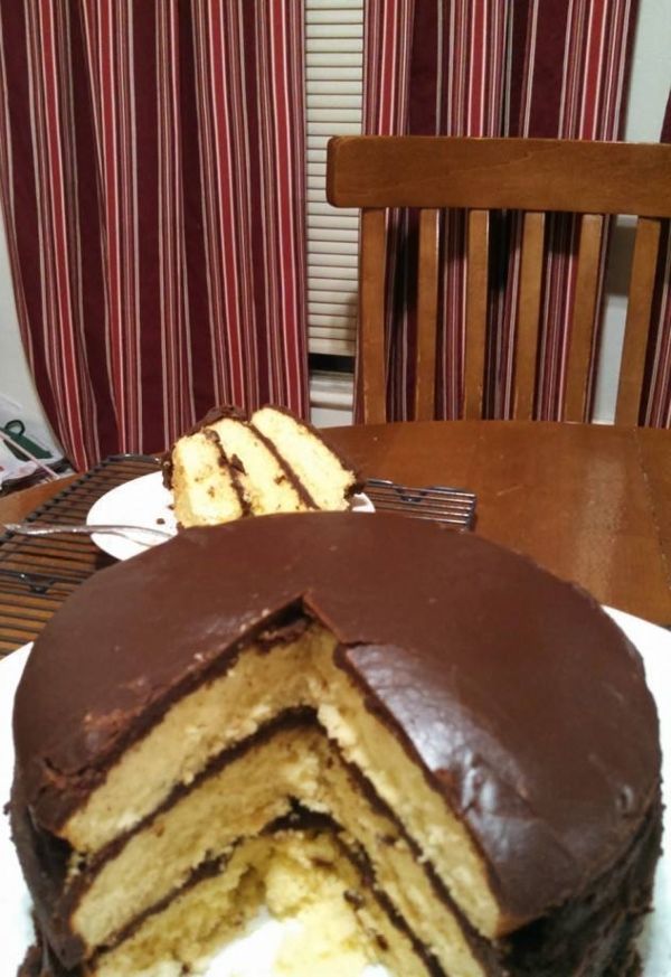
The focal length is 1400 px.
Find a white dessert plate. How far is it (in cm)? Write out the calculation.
Position in the image: (149, 514)
Endpoints: (86, 518), (368, 498)
Span in pixels = √((368 − 86)² + (518 − 498)²) = 283 px
True span ≈ 17.1 cm
Depth = focal length × true span ÷ span in pixels = 1400 × 17.1 ÷ 283 = 84.6 cm
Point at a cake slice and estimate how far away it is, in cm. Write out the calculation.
Position in the image: (229, 473)
Endpoints: (164, 459), (318, 506)
Span in pixels = √((318 − 164)² + (506 − 459)²) = 161 px
True span ≈ 9.7 cm
Depth = focal length × true span ÷ span in pixels = 1400 × 9.7 ÷ 161 = 84.3 cm
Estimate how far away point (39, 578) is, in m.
0.787
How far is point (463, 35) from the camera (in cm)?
114.2
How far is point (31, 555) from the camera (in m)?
0.812
